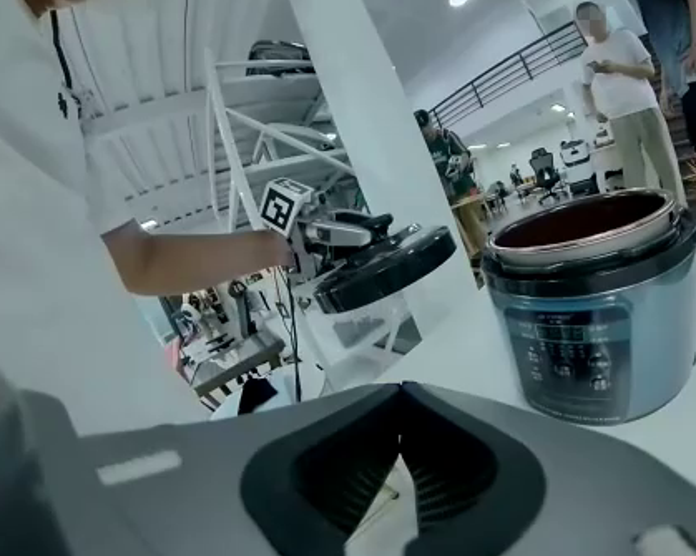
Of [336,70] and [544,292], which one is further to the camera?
[336,70]

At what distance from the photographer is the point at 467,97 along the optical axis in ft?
16.305

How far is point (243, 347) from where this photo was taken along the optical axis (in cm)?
182.6

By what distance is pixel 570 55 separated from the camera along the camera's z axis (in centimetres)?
272.5

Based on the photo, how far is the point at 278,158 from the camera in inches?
41.99

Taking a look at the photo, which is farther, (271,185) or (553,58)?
(553,58)

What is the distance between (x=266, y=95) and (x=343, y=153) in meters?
0.516

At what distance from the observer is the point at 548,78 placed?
3.289 meters

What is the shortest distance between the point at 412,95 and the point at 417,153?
22.308 feet

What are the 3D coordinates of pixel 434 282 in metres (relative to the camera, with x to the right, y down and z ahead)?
(0.332, 0.021, 0.933)

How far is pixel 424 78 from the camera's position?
5.330 m

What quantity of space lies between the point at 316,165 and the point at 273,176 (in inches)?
8.32

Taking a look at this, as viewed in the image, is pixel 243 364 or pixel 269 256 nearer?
pixel 269 256

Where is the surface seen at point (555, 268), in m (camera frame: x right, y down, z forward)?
(0.166, -0.007, 0.159)

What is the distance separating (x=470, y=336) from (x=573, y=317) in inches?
14.46

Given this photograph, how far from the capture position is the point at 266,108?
1.211 metres

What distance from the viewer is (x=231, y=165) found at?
876 millimetres

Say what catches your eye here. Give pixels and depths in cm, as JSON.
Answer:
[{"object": "cooker", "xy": [597, 309], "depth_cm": 12.7}, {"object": "raised lid", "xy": [377, 268], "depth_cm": 30.5}]
